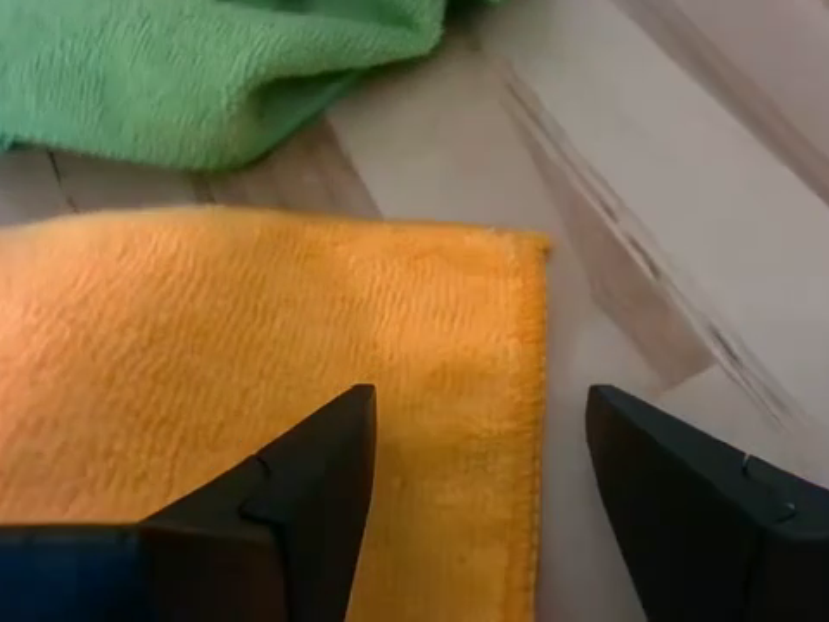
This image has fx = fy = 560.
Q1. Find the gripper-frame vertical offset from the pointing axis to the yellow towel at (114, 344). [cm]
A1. I'd say 1.2 cm up.

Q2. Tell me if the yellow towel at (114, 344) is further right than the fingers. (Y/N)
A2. N

